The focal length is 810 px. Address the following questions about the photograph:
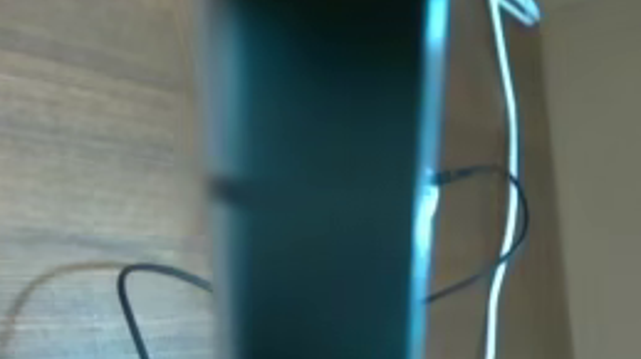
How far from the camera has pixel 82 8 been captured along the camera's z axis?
46.2 centimetres

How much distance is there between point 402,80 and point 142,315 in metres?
0.434

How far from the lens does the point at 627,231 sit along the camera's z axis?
2.893ft

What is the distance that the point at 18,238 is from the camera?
409mm

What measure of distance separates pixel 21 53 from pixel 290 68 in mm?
416

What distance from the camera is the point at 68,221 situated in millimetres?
432

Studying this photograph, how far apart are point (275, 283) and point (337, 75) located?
1.4cm

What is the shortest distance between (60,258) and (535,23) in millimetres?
700

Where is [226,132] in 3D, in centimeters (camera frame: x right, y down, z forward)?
(-0.6, -0.3, 4.8)

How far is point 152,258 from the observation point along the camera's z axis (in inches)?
18.59

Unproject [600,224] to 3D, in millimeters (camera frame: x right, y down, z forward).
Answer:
(317, 51, 901)

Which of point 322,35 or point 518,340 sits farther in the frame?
point 518,340

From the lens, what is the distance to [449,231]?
0.738 m

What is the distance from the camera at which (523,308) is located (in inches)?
32.73

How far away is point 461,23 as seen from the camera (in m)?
0.818

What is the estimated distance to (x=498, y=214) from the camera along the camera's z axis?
81.8 centimetres

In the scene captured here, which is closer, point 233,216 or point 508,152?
point 233,216

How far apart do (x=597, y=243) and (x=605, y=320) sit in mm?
86

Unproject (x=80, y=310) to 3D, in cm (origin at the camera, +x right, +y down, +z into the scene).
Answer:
(-12.8, 7.1, 43.0)

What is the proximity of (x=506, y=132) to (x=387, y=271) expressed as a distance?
834 millimetres
